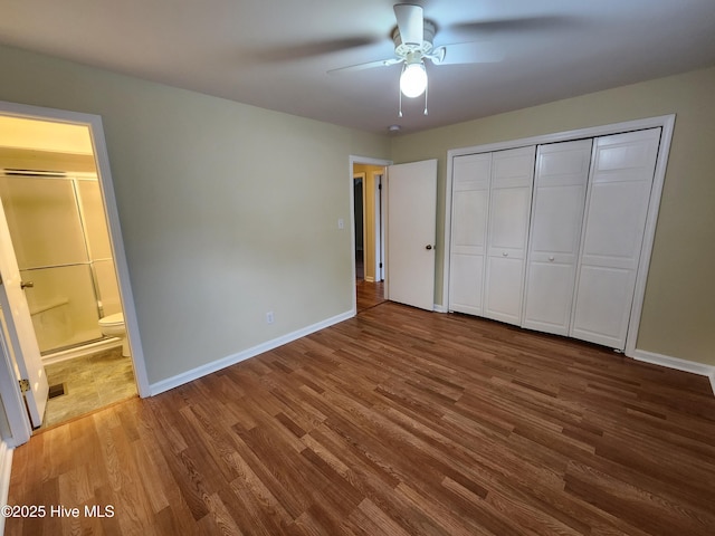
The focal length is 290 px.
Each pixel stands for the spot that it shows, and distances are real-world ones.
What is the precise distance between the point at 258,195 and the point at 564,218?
9.87ft

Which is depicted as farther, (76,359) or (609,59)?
(76,359)

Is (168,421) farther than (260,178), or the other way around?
(260,178)

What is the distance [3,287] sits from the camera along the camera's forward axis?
1.72m

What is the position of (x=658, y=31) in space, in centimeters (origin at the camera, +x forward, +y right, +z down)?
(160, 169, -132)

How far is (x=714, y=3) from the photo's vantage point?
1.37m

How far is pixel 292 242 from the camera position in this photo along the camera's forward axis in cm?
303

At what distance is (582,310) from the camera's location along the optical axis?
113 inches

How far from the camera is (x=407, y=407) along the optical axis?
206 cm

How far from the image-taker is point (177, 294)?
230 cm

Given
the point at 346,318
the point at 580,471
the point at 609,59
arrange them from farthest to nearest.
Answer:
the point at 346,318 → the point at 609,59 → the point at 580,471

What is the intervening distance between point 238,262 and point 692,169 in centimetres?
380

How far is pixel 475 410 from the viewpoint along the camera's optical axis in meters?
2.01

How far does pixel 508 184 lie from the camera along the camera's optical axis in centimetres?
316

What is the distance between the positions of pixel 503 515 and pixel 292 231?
2.65 meters

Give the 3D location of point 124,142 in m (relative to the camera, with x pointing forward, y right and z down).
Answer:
(1.97, -1.61, -0.87)

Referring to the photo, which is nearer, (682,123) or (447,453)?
(447,453)

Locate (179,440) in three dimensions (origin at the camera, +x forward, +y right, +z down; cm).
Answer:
(181, -112, 109)

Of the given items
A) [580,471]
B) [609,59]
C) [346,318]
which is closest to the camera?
[580,471]

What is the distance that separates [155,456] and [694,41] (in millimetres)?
4051

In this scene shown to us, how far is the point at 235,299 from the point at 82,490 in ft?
4.89

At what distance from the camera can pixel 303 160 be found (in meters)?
3.01

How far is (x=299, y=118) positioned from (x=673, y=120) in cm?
316
